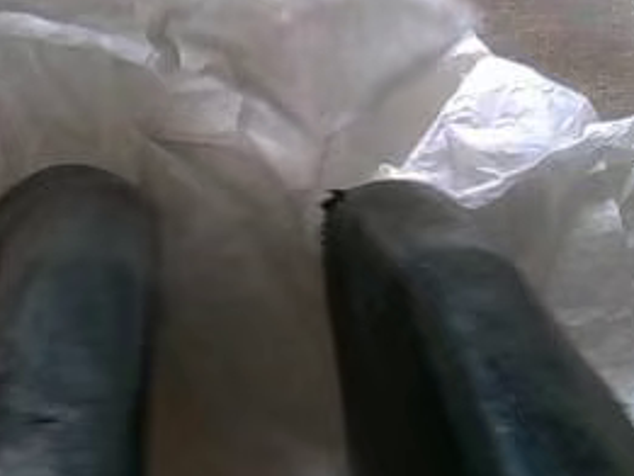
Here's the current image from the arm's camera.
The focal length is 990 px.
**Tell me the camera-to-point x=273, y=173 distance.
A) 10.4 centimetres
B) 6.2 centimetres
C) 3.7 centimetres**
A

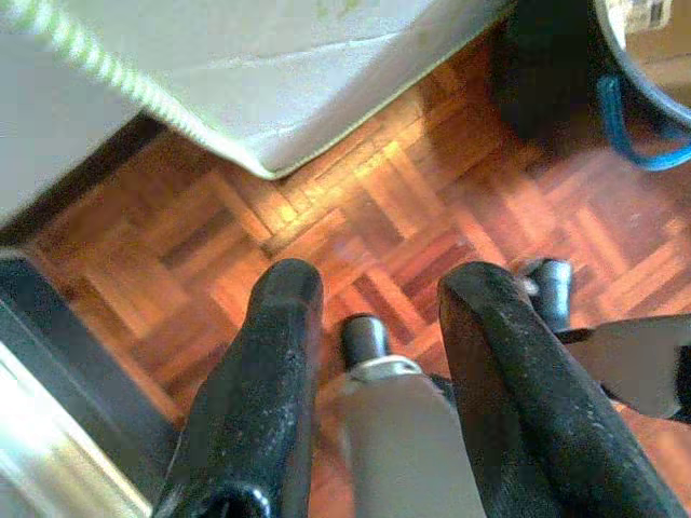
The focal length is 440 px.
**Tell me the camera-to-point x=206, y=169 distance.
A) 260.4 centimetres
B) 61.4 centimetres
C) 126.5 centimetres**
B

